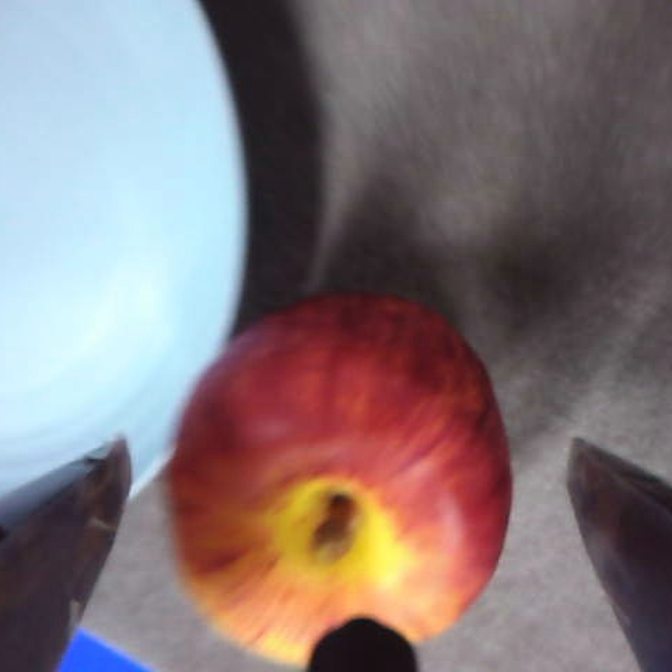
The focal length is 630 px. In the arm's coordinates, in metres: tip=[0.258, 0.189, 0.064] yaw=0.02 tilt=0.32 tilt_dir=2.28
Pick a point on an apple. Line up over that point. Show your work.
Apple: pixel (339, 483)
Where the gripper would land: (357, 485)
Gap right in the picture ≈ 0.000 m
Gap up in the picture ≈ 0.007 m
Picture right, in the arm's axes = (cos(yaw), sin(yaw)) = (cos(0.02), sin(0.02)) = (1.000, 0.020)
Picture up, in the arm's axes = (-sin(yaw), cos(yaw)) = (-0.020, 1.000)
Move = gap right * picture right + gap up * picture up = 0.000 * (1.000, 0.020) + 0.007 * (-0.020, 1.000) = (0.000, 0.007) m
Goal = tip + move = (0.258, 0.189) + (0.000, 0.007) = (0.258, 0.196) m
Length of the move = sqrt(0.000^2 + 0.007^2) = 0.007 m
Lined up before the move (within 0.02 m)? 0.007 < 0.02, so yes
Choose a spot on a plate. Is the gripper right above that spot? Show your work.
Plate: pixel (72, 182)
Where the gripper would land: (357, 485)
Gap right in the picture ≈ -0.086 m
Gap up in the picture ≈ 0.063 m
Picture right, in the arm's axes = (cos(yaw), sin(yaw)) = (cos(0.02), sin(0.02)) = (1.000, 0.020)
Picture up, in the arm's axes = (-sin(yaw), cos(yaw)) = (-0.020, 1.000)
Move = gap right * picture right + gap up * picture up = -0.086 * (1.000, 0.020) + 0.063 * (-0.020, 1.000) = (-0.087, 0.061) m
Goal = tip + move = (0.258, 0.189) + (-0.087, 0.061) = (0.171, 0.250) m
Length of the move = sqrt((-0.087)^2 + 0.061^2) = 0.106 m
Lined up (within 0.02 m)? 0.106 >= 0.02, so no
